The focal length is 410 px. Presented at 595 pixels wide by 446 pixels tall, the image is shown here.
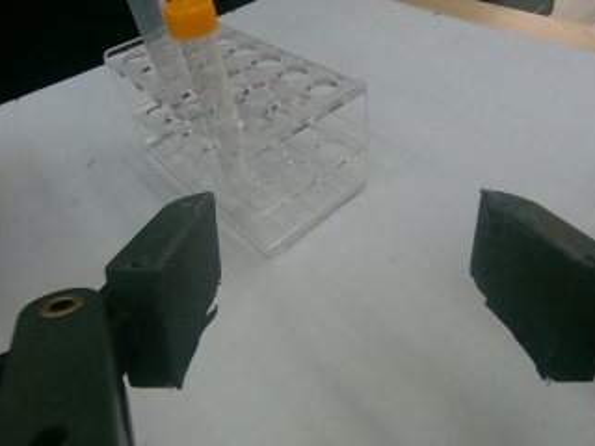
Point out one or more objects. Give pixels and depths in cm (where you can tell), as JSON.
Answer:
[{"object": "capped tube", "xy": [190, 21], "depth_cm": 16.3}, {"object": "clear rack", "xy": [296, 158]}]

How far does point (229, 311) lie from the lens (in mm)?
208

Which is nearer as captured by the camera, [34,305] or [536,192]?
[34,305]

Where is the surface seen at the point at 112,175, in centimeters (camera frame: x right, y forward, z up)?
(-13.2, 29.6, 3.4)

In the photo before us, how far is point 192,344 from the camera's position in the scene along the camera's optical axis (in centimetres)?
8.4

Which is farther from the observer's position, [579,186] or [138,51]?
[138,51]

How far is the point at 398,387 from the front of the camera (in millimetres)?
171

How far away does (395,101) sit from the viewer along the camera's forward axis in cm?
31.8

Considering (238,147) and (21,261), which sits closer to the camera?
(238,147)

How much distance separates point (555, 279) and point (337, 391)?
0.402 ft

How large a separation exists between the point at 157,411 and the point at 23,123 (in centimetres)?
30.2

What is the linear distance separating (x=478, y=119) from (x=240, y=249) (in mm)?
196

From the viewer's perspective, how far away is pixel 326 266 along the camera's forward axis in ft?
0.72

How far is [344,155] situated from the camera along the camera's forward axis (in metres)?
0.23

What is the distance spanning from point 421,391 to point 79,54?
53.5 centimetres

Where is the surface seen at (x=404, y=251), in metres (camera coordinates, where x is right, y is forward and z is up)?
(0.059, 0.219, -0.016)

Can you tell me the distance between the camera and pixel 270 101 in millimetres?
209

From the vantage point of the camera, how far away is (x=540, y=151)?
10.16 inches
